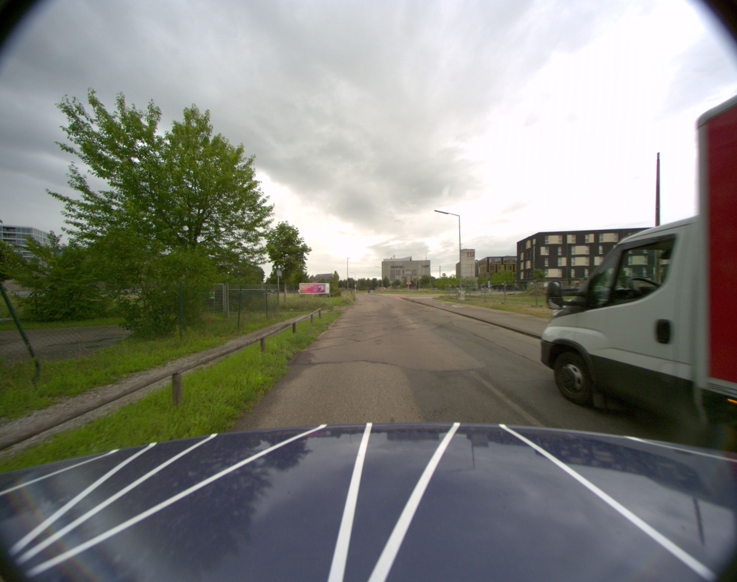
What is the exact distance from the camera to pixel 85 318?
1329 cm

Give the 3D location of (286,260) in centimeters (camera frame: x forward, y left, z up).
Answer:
(2006, 646, 257)

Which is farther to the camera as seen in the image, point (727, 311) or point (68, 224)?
point (68, 224)

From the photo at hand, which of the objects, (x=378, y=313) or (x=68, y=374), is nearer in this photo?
(x=68, y=374)

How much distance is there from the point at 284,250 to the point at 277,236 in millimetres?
1600

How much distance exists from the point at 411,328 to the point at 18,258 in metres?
19.6

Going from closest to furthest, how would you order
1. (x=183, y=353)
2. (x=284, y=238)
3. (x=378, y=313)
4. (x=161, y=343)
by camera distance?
1. (x=183, y=353)
2. (x=161, y=343)
3. (x=378, y=313)
4. (x=284, y=238)

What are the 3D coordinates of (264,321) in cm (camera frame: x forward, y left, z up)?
(1223, 500, -130)

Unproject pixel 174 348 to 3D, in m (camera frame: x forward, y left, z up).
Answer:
(6.81, 5.15, -1.44)

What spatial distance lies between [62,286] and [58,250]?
1840 mm

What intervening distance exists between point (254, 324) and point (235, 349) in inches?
141

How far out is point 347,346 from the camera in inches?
312

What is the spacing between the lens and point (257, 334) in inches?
397

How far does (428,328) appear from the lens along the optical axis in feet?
35.2

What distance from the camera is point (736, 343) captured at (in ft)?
6.12

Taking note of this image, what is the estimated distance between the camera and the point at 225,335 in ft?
30.7

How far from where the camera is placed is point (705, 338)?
2.02m

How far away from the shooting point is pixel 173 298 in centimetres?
807

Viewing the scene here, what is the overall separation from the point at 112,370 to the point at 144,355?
1930 millimetres

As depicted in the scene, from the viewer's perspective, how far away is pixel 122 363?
5.33 meters

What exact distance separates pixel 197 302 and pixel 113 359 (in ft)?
9.64

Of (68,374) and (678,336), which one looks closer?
(678,336)

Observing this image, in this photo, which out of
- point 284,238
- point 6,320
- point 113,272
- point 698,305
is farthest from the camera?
point 284,238
